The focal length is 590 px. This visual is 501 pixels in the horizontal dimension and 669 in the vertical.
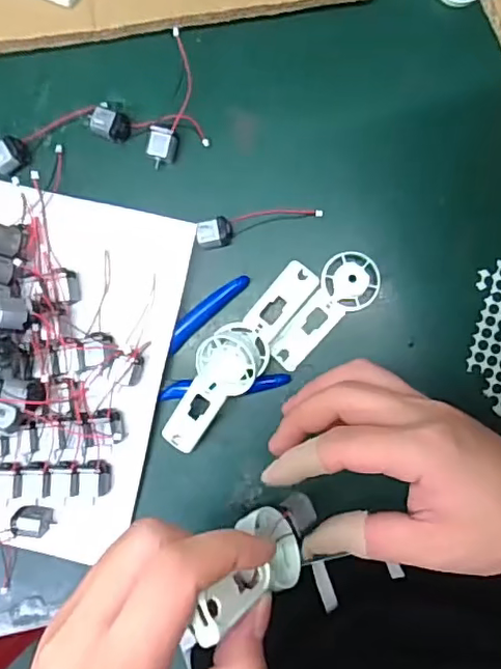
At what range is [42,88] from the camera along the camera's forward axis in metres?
0.435

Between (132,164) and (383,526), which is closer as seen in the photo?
(383,526)

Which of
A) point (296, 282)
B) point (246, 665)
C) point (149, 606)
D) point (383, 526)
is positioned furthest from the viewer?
point (296, 282)

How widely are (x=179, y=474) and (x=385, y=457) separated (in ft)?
0.575

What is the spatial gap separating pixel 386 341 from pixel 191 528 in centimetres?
18.9

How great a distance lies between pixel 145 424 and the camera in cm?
41.8

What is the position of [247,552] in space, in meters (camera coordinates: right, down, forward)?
(-0.001, 0.091, 0.251)

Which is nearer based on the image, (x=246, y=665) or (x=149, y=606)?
(x=149, y=606)

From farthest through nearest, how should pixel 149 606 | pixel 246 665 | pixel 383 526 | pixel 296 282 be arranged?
pixel 296 282, pixel 383 526, pixel 246 665, pixel 149 606

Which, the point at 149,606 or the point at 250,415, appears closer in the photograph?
the point at 149,606

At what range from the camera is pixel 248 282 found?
0.421 meters

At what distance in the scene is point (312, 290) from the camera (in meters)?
0.406

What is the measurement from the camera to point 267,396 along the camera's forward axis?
16.55 inches

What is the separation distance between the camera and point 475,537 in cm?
28.7

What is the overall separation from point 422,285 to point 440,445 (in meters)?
0.158

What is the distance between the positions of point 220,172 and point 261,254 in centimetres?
6.5

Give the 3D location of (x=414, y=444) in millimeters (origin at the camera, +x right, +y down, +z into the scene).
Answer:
(82, 55, 291)

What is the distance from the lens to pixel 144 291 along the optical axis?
41.7cm

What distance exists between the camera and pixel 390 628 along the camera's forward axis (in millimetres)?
461

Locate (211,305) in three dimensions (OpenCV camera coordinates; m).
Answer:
(-0.027, -0.020, 0.418)

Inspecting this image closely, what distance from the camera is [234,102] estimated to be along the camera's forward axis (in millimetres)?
420

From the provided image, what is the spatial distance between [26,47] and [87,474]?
297 millimetres

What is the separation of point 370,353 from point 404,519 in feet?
0.462
